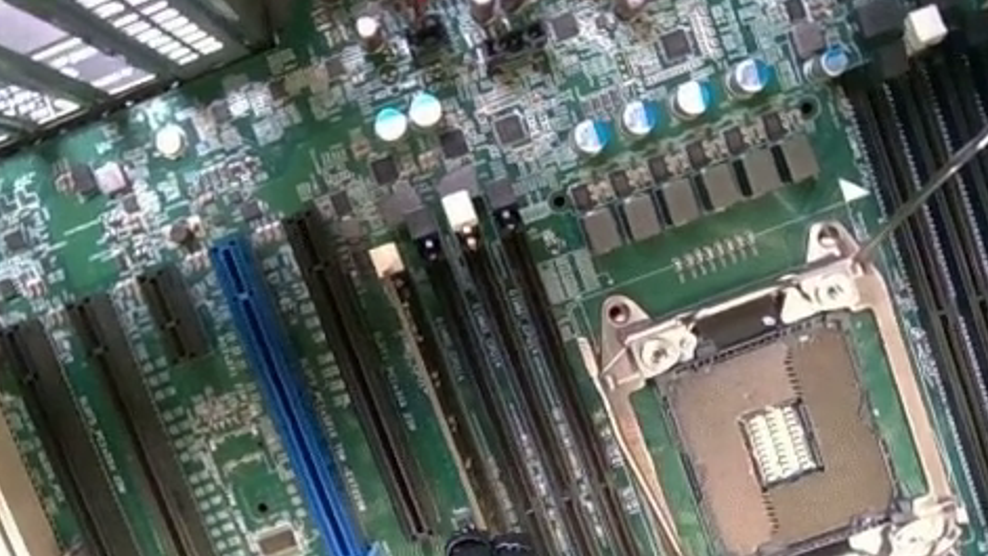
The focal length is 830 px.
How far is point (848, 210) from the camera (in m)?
0.208
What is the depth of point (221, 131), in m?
0.214
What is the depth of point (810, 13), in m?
0.204
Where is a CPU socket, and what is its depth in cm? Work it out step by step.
Position in the image: (783, 435)
Opposite edges: (638, 484), (918, 388)
Size in the image = √((918 - 638)² + (484 - 388)²) = 296 px
Actual size ≈ 7.6 cm
Distance from the camera = focal length · actual size / size in the image = 830 · 7.6 / 296 = 21.3 cm
